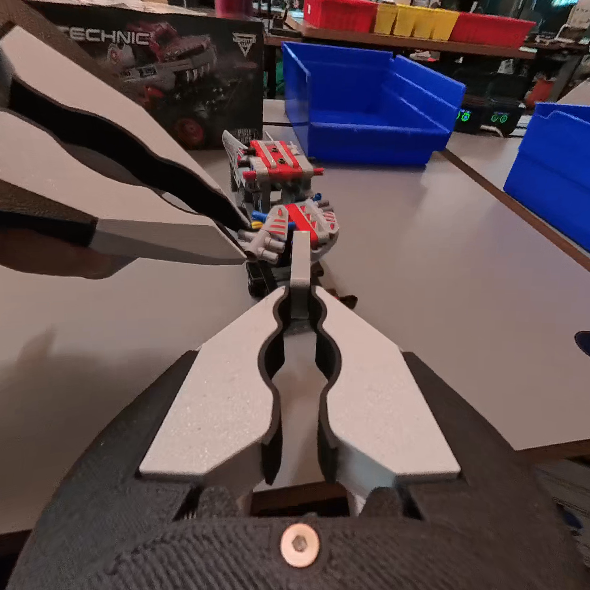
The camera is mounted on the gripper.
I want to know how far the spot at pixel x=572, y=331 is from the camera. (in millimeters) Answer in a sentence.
From the lens, the spot at pixel x=572, y=331 is about 255 millimeters away.
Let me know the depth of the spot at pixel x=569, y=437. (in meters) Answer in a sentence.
The distance from the camera to the spot at pixel x=569, y=437 is 0.185 meters.
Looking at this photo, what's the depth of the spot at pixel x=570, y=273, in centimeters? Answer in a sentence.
The spot at pixel x=570, y=273 lies at roughly 32.0 centimeters from the camera.
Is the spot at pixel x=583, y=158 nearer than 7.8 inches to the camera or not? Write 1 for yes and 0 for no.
0
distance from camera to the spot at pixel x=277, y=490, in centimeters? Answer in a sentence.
The z-distance from the camera to the spot at pixel x=277, y=490 is 15.4 centimeters.
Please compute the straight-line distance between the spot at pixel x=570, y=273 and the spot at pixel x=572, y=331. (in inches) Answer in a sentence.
The distance of the spot at pixel x=570, y=273 from the spot at pixel x=572, y=331 is about 3.8 inches.
